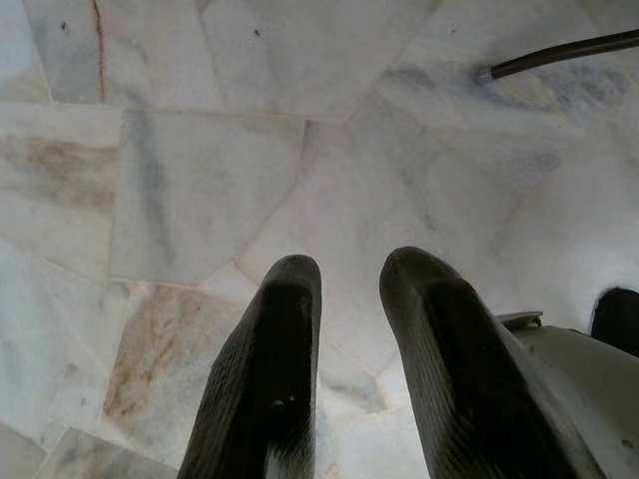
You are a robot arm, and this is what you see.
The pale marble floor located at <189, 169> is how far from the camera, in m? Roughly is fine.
It's roughly 0.76 metres from the lens.
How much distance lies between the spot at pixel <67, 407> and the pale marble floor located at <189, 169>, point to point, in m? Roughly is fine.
That's roughly 0.52 metres.
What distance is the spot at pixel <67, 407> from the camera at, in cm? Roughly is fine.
It's about 79 centimetres away.
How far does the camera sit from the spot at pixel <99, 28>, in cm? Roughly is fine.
The camera is 81 centimetres from the spot at pixel <99, 28>.
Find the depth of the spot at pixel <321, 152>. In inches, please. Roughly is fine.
Roughly 28 inches from the viewpoint.
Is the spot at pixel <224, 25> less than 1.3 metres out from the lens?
Yep.
